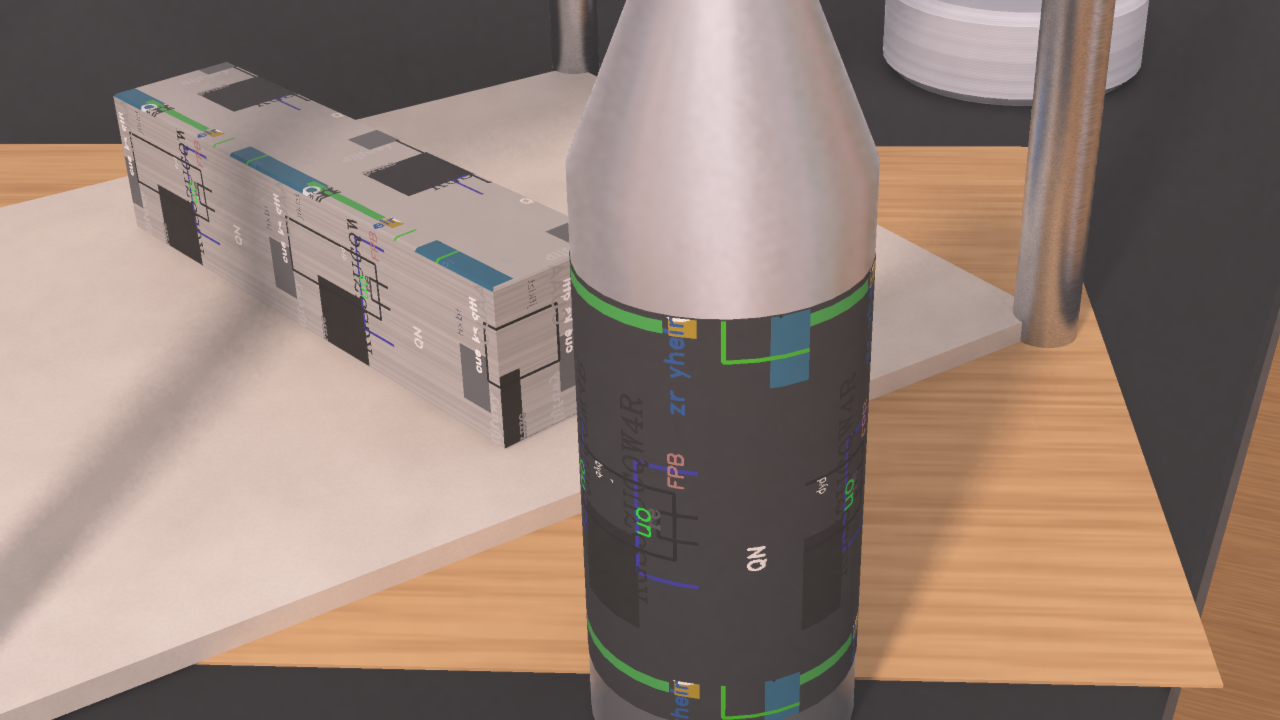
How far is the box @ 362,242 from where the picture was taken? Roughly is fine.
Approx. 44 centimetres

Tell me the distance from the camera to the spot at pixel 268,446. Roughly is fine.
Approx. 43 centimetres

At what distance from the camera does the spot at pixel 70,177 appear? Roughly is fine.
Approx. 59 centimetres

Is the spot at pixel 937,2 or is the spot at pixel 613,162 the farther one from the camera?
The spot at pixel 937,2

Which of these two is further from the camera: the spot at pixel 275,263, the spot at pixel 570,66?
The spot at pixel 570,66

